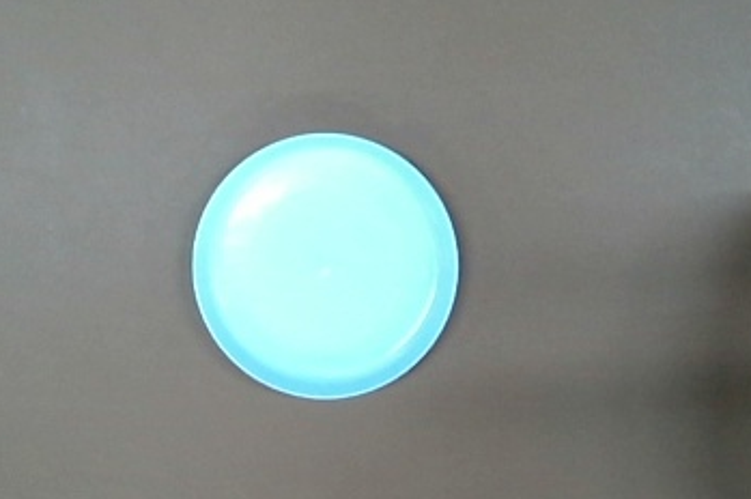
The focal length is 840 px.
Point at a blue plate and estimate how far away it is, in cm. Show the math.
Pixel: (323, 248)
Endpoints: (326, 134), (326, 398)
Span in the image = 398 - 134 = 264 px
Real span: about 18.6 cm
Depth = focal length * real span / span in the image = 840 * 18.6 / 264 = 59.2 cm
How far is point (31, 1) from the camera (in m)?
0.588
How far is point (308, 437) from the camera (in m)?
0.615
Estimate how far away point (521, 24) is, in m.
0.578
